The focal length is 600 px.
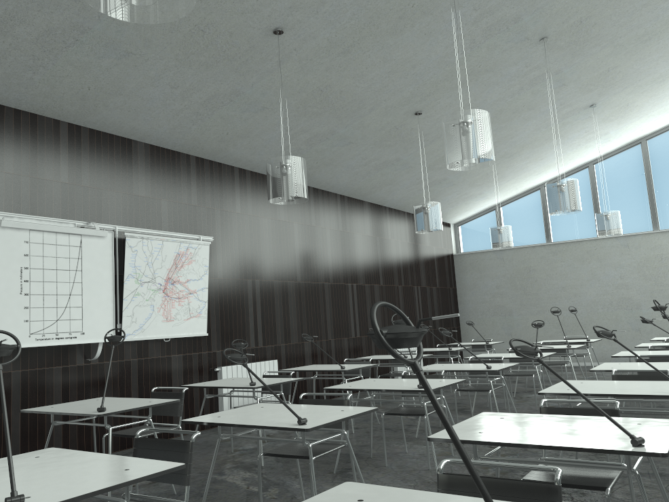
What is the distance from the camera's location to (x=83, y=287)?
5570mm

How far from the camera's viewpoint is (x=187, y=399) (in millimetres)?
6747

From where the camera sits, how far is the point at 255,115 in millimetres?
6891

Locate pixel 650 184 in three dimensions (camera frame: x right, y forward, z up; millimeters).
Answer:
(6203, 11867, 1299)

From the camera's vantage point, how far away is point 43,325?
5.20m

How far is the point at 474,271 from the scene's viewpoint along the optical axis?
13.5m

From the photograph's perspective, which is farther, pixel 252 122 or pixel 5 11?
pixel 252 122

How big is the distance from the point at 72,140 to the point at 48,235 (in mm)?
1139

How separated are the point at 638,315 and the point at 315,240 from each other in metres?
6.71

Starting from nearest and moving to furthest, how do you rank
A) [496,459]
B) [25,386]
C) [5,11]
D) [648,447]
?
[648,447], [496,459], [5,11], [25,386]

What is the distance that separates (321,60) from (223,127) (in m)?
1.43

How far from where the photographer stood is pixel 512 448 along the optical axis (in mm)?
5193

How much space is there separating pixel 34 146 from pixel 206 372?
308 cm

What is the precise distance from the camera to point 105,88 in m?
5.64

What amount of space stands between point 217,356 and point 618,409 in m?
5.12

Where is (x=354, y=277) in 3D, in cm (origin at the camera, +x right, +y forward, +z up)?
(33, 1004, -44)

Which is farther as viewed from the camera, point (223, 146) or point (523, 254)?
point (523, 254)

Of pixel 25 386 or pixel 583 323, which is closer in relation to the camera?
pixel 25 386

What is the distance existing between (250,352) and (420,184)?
4.71 meters

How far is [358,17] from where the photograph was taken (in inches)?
229

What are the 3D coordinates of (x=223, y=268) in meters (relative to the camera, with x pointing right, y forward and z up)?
(-1.38, 7.46, -0.22)

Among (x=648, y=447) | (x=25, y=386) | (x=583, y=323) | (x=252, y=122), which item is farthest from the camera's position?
(x=583, y=323)

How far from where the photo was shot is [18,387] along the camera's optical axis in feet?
17.0
